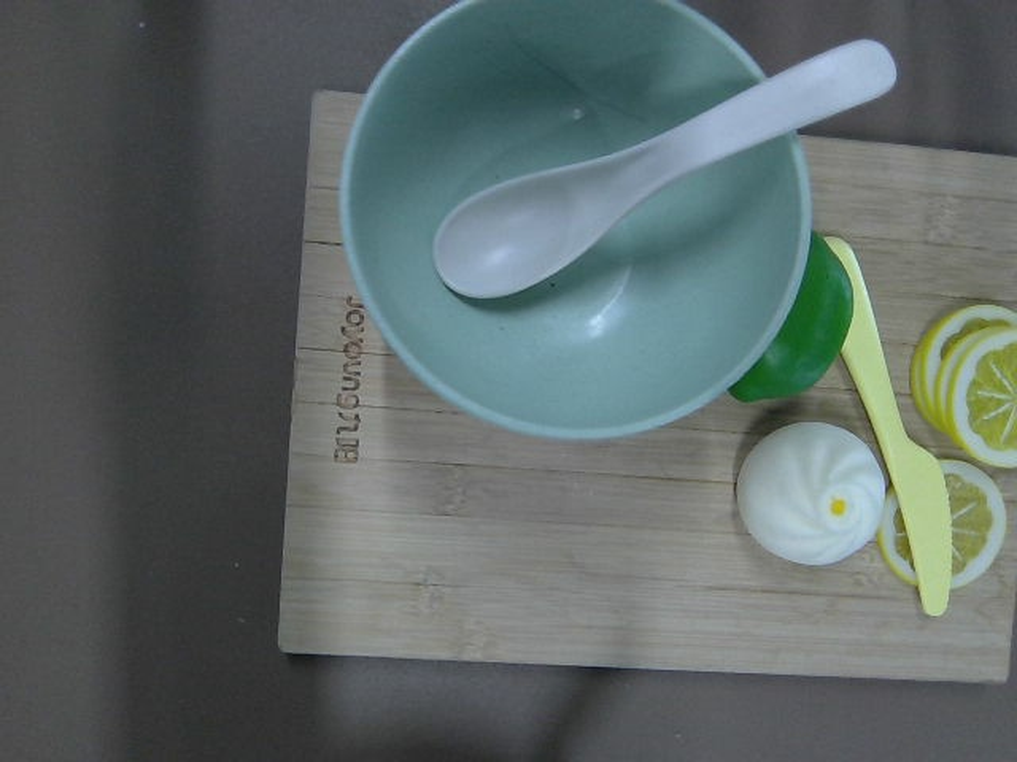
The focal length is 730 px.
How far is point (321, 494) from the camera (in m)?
0.31
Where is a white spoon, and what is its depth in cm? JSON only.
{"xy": [514, 234], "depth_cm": 24.8}
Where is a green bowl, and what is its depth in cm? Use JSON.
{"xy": [506, 88], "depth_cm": 24.3}
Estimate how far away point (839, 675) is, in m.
0.33
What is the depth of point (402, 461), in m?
0.31
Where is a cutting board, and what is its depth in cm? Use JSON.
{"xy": [450, 535], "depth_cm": 31.4}
